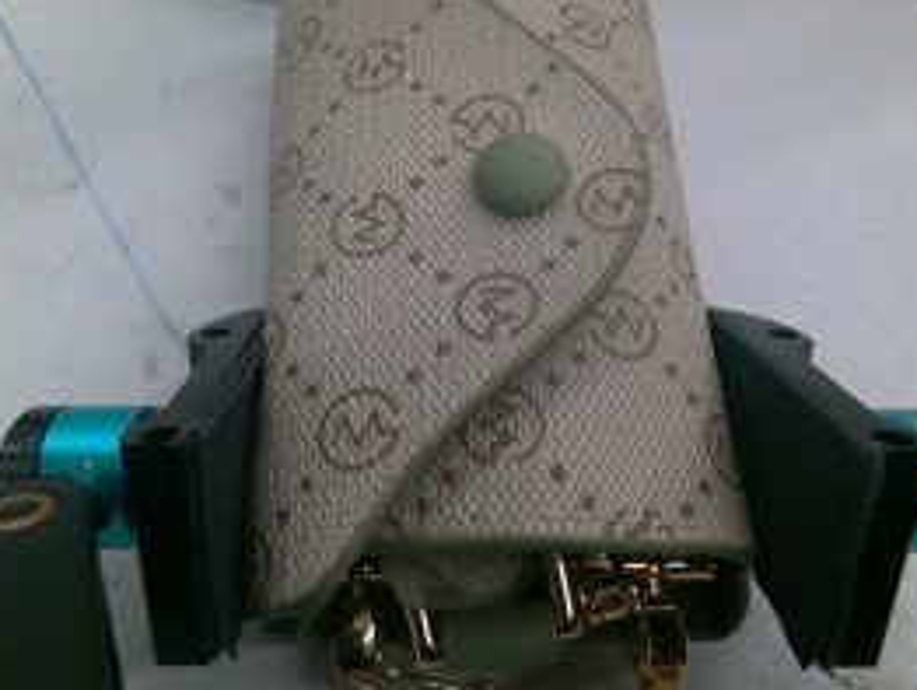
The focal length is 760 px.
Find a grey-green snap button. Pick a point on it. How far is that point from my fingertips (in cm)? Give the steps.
Where the fingertips would meet: pixel (488, 407), depth ~ 11.4 cm
Grey-green snap button: pixel (523, 162), depth ~ 8.4 cm
Forward = object depth - fingertip depth = 8.4 - 11.4 = -3.0 cm
Right of the fingertips ~ 0.1 cm
Down from the fingertips ~ -2.9 cm
Total distance = sqrt(forward**2 + right**2 + down**2) = sqrt((-3.0)**2 + 0.1**2 + (-2.9)**2) = 4.2 cm
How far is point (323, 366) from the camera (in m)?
0.085
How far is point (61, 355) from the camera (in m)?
0.128
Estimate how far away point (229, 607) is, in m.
0.080
